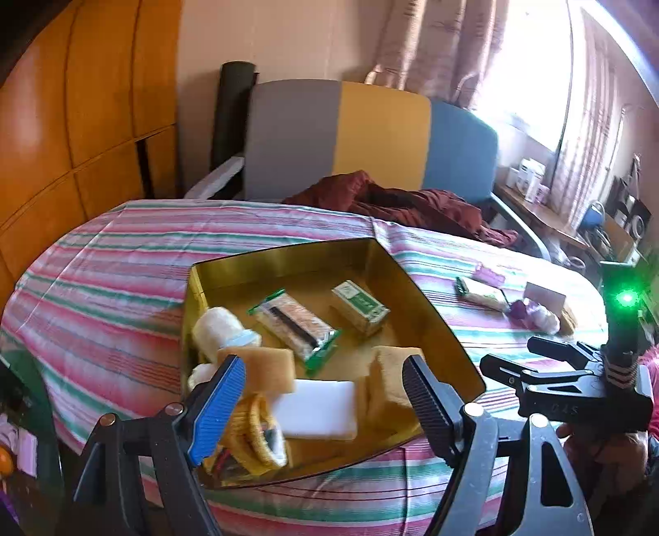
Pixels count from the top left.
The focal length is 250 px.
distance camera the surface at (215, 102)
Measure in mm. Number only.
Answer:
964
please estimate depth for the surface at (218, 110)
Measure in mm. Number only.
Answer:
869
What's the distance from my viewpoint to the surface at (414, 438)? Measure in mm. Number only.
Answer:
171
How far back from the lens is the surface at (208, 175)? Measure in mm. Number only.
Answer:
750
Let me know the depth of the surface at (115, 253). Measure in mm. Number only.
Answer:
393
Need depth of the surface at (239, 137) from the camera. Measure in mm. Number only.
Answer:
952
